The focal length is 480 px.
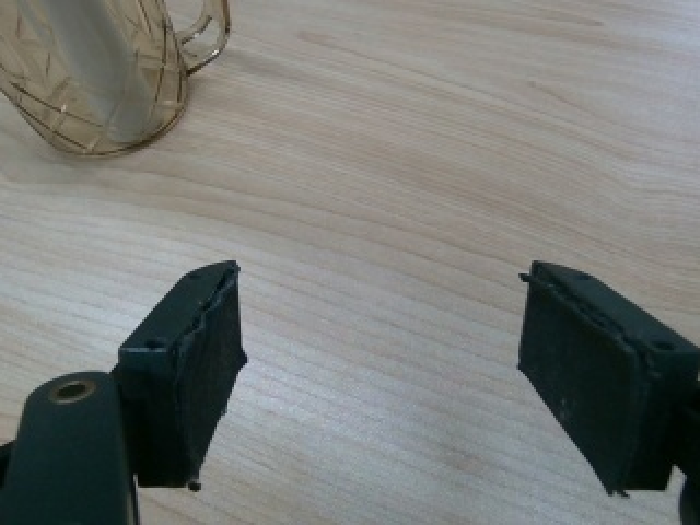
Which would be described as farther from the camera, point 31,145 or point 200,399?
point 31,145

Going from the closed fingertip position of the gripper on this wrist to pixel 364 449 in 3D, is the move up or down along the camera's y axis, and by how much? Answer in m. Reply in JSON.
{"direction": "down", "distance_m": 0.048}

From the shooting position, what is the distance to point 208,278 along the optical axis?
3.64 inches

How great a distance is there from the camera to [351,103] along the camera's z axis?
0.214 m

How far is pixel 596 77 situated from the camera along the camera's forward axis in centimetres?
21.8

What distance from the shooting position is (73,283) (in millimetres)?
171

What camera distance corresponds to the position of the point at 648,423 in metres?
0.068

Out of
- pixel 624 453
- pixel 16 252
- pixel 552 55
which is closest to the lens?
pixel 624 453

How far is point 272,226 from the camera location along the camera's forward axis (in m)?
0.181

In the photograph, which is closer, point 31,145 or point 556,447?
point 556,447

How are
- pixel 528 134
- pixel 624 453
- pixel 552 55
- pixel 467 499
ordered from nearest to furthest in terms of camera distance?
1. pixel 624 453
2. pixel 467 499
3. pixel 528 134
4. pixel 552 55

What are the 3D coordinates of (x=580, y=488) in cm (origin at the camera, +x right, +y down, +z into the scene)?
(6.4, 6.3, 13.3)

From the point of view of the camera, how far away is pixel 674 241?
17.2 centimetres

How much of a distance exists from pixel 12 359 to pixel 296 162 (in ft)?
0.408

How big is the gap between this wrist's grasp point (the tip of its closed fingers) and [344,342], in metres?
0.049

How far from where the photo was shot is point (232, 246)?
177mm

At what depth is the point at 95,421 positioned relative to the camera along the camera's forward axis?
0.197 feet

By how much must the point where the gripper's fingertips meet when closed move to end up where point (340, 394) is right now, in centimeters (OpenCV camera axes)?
(-1.0, 3.5, 3.5)

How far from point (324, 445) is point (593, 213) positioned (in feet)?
0.423

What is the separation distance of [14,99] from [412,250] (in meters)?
0.163

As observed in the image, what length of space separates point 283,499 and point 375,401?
38mm

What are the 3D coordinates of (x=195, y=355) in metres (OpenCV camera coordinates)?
(-0.024, 0.015, 0.075)

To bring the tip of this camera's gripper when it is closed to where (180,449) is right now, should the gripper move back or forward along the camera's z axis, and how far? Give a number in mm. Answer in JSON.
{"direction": "back", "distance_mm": 42}

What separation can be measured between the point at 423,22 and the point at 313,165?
109 millimetres

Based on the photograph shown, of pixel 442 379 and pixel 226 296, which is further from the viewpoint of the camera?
pixel 442 379

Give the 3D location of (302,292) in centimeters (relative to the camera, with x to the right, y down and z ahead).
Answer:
(-1.6, 1.0, 16.6)

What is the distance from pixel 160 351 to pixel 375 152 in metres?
0.149
